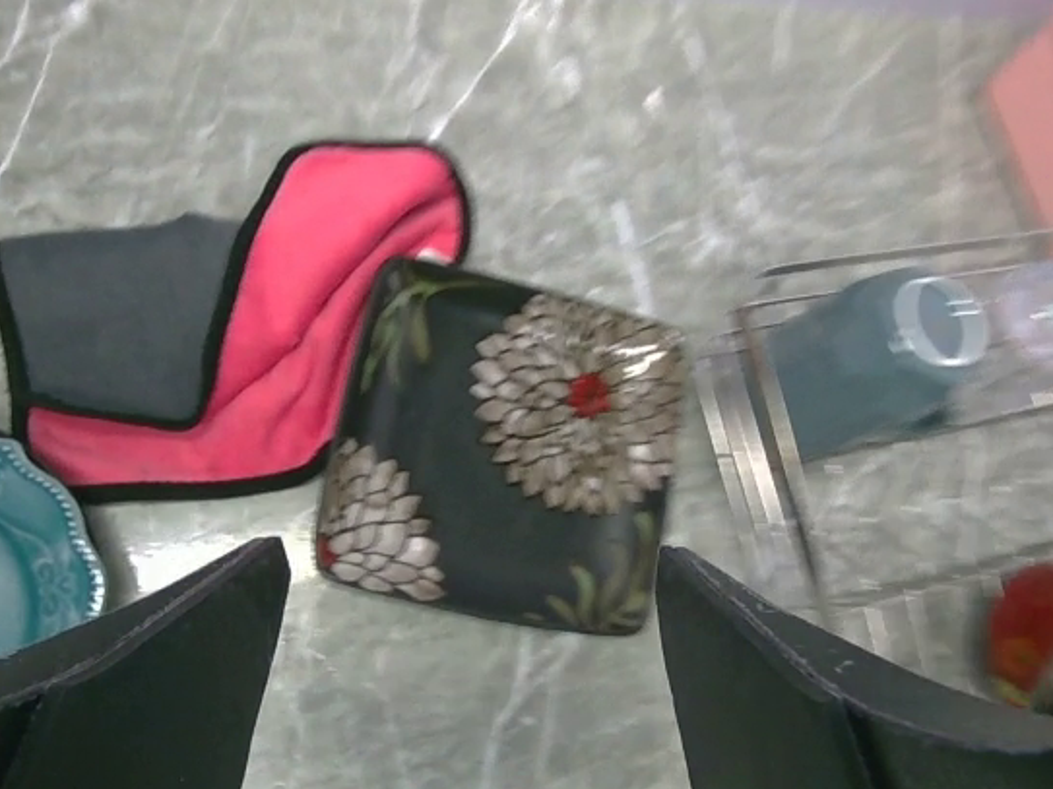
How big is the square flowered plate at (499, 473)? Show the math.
True size: about 19.2 cm
Edge pixels: (343, 414), (668, 487)
Apparent size = sqrt((668 - 343)^2 + (487 - 414)^2) = 333 px
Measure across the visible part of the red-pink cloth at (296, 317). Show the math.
True size: about 26.0 cm
Edge pixels: (128, 486), (450, 163)
Apparent size = sqrt((450 - 128)^2 + (486 - 163)^2) = 456 px
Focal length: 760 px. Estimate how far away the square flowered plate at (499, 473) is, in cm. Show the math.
Distance from the camera = focal length * true size / apparent size = 760 * 19.2 / 333 = 43.8 cm
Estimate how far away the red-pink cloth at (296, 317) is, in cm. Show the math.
Distance from the camera = focal length * true size / apparent size = 760 * 26.0 / 456 = 43.3 cm
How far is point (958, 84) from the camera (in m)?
0.59
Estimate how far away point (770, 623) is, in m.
0.10
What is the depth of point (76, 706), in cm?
7.8
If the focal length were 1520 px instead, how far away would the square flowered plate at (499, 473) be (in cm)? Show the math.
Distance from the camera = focal length * true size / apparent size = 1520 * 19.2 / 333 = 87.6 cm
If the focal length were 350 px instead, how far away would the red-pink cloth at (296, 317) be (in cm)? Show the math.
Distance from the camera = focal length * true size / apparent size = 350 * 26.0 / 456 = 20.0 cm
